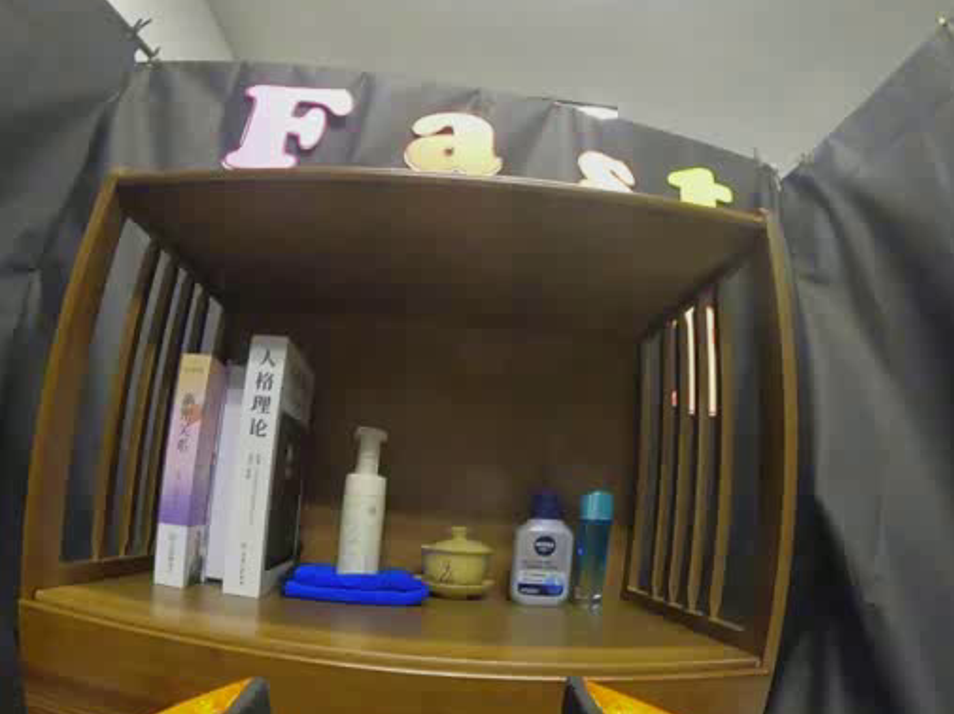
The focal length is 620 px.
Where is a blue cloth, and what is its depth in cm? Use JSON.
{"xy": [356, 584], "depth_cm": 56.5}
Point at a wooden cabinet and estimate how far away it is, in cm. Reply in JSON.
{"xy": [403, 646], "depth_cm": 40.4}
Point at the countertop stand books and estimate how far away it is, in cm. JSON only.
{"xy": [252, 471], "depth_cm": 54.1}
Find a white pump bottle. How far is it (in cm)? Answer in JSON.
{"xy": [361, 501], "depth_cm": 63.4}
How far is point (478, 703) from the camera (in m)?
0.354
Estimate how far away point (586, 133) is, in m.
1.429
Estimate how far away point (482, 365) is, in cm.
76.7
